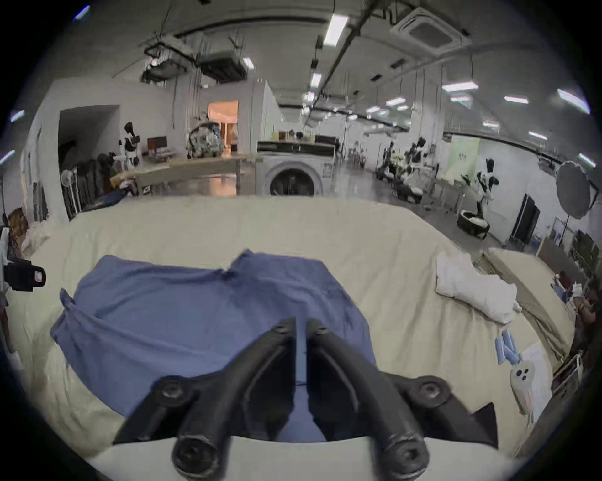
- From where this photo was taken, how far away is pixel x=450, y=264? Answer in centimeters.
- Roughly 38.3 centimeters
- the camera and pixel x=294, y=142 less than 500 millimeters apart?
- No
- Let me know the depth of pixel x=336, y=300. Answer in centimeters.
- Roughly 29.8 centimeters
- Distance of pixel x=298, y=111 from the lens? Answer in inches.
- Roughly 244.6 inches
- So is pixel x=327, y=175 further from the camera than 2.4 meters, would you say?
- No
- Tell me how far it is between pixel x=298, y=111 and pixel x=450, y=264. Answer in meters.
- Roughly 8.039 meters
